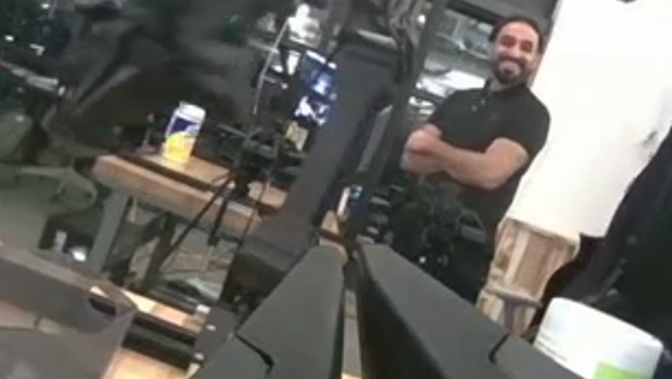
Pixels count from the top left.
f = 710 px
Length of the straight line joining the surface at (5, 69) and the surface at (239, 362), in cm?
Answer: around 475 centimeters
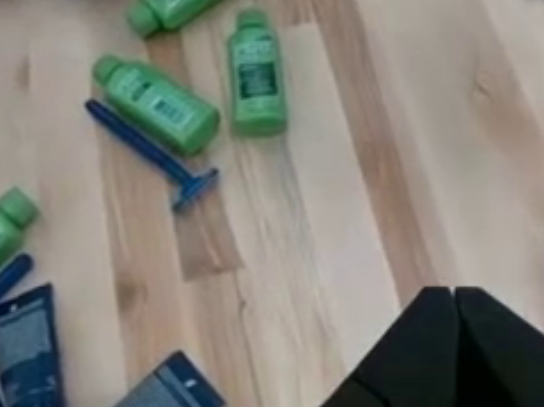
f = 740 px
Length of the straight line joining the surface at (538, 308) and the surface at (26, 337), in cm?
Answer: around 32 centimeters
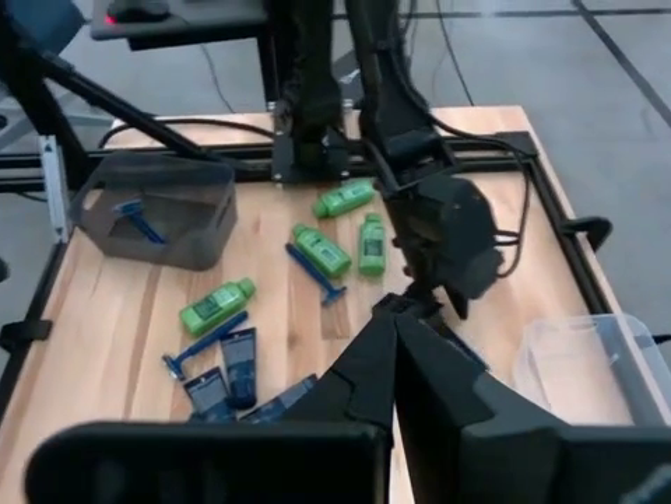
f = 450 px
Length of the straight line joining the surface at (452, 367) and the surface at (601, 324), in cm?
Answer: around 55 centimeters
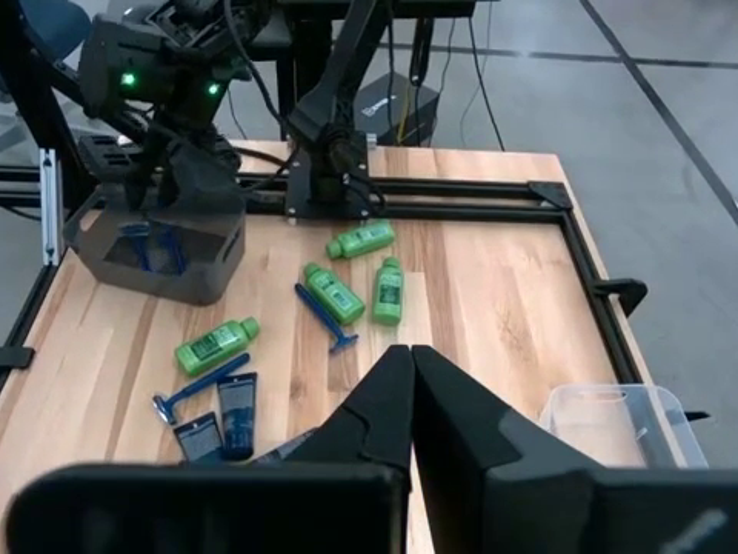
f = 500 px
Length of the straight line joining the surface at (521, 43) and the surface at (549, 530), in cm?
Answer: around 367 centimeters
